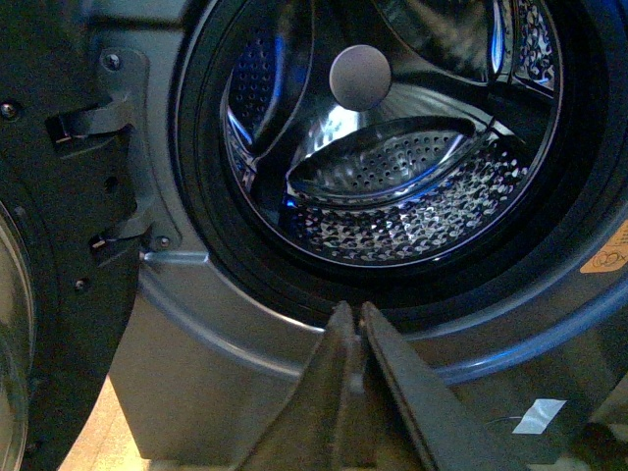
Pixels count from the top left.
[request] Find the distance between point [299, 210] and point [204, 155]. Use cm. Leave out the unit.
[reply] 48.1
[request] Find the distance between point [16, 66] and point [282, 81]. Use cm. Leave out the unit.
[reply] 52.2
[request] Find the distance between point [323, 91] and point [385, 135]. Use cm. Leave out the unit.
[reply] 14.5
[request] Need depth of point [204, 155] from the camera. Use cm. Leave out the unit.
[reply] 29.0
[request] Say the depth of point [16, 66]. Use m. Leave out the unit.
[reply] 0.187
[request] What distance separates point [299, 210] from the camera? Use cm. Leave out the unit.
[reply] 76.7
